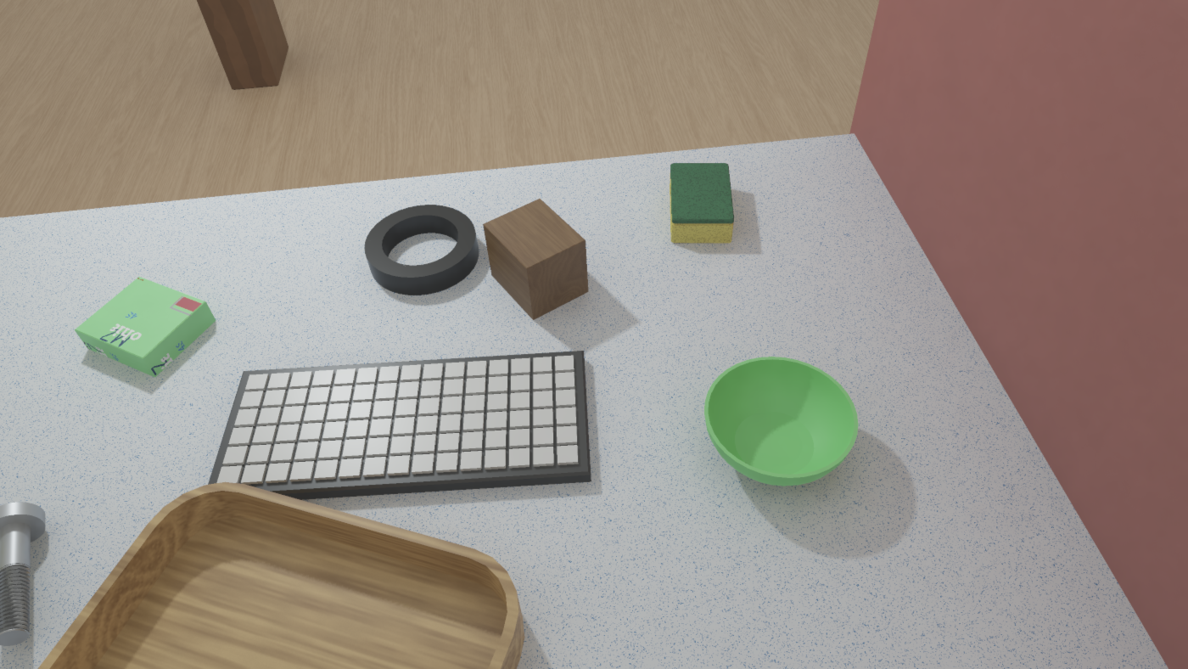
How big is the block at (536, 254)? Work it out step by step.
Physical span: about 9.9 cm
Opposite edges: (514, 210), (562, 305)
Apparent span = sqrt((562 - 514)^2 + (305 - 210)^2) = 106 px
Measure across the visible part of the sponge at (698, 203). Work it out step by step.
Physical span: about 6.2 cm
Opposite edges: (669, 203), (731, 203)
Apparent span = 731 - 669 = 62 px
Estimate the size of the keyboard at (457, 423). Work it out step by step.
Physical span: about 30.0 cm
Opposite edges: (222, 438), (587, 416)
Apparent span = sqrt((587 - 222)^2 + (438 - 416)^2) = 366 px
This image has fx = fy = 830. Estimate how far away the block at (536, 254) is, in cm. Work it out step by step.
Distance = focal length * physical span / apparent span = 830 * 9.9 / 106 = 77.5 cm
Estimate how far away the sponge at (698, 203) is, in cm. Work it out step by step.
Distance = focal length * physical span / apparent span = 830 * 6.2 / 62 = 83.0 cm
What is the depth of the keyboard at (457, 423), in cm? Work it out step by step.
Distance = focal length * physical span / apparent span = 830 * 30.0 / 366 = 68.0 cm
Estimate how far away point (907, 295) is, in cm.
78.2
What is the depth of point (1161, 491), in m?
0.531
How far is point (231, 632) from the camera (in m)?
0.577
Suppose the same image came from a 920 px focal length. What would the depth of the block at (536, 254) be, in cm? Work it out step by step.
Distance = focal length * physical span / apparent span = 920 * 9.9 / 106 = 85.9 cm
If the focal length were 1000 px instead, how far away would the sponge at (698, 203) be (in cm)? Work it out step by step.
Distance = focal length * physical span / apparent span = 1000 * 6.2 / 62 = 100.0 cm
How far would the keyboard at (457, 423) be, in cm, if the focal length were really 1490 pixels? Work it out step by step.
Distance = focal length * physical span / apparent span = 1490 * 30.0 / 366 = 122.1 cm
